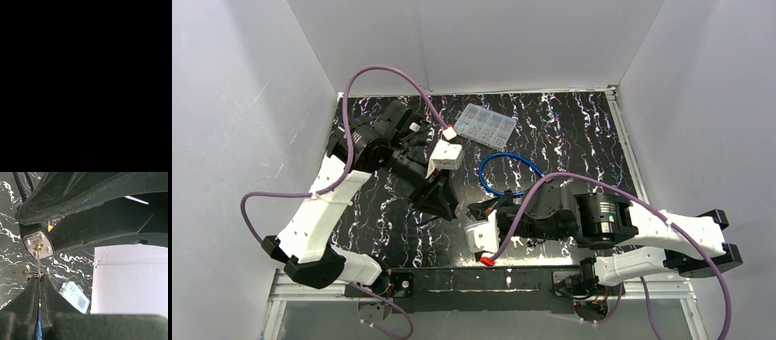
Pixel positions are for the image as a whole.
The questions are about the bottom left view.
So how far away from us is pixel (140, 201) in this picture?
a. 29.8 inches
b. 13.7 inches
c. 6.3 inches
c

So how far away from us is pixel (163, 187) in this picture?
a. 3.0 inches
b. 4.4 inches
b

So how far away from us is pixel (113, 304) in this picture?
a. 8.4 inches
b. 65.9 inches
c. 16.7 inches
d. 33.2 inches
d

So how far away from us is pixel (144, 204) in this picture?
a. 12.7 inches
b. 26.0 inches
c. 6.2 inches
c

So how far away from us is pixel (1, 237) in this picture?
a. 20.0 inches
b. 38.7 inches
a

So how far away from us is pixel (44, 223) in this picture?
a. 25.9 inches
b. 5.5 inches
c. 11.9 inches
b

